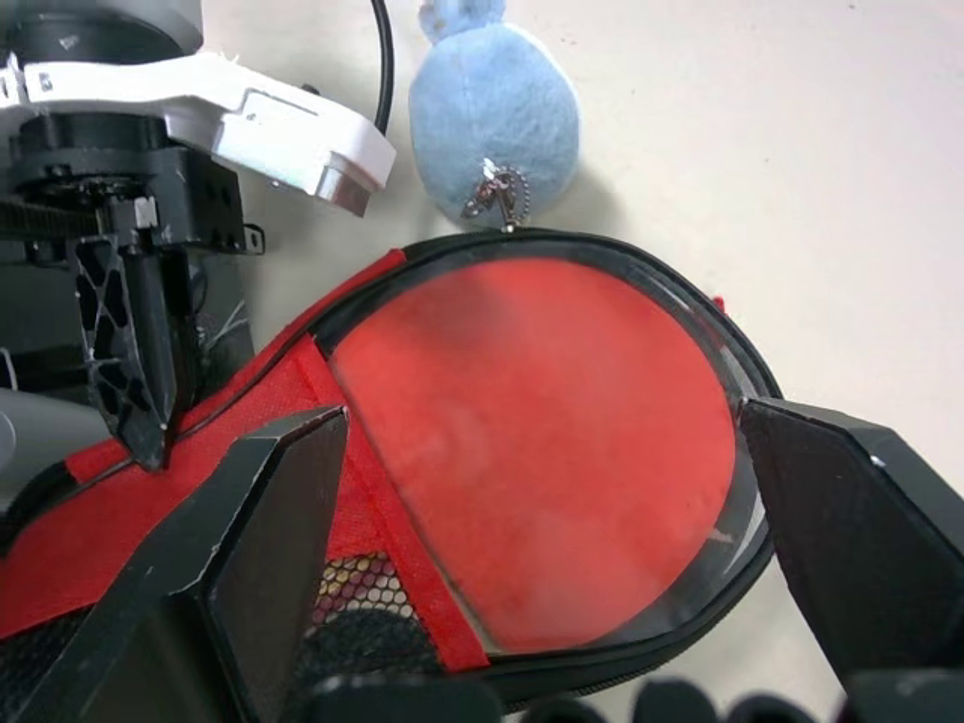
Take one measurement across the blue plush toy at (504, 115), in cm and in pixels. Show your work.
Real size ≈ 7.2 cm
Edges: (410, 115), (580, 115)
Size in the image = 580 − 410 = 170 px
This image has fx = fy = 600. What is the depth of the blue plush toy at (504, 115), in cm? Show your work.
Depth = focal length × real size / size in the image = 600 × 7.2 / 170 = 25.4 cm
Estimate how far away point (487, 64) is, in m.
0.237
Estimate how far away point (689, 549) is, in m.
0.201
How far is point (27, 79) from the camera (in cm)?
15.7
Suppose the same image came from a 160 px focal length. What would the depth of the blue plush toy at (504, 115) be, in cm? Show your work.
Depth = focal length × real size / size in the image = 160 × 7.2 / 170 = 6.8 cm
